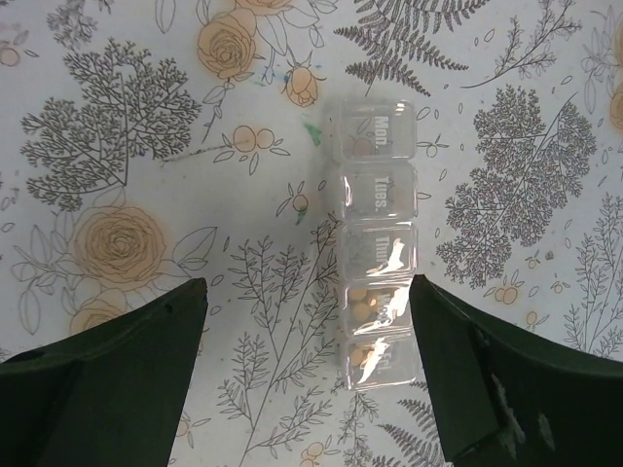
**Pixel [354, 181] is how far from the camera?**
201 mm.

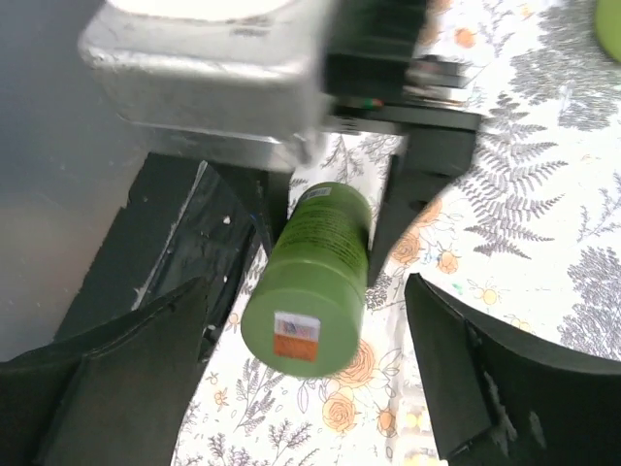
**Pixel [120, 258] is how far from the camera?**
333 mm.

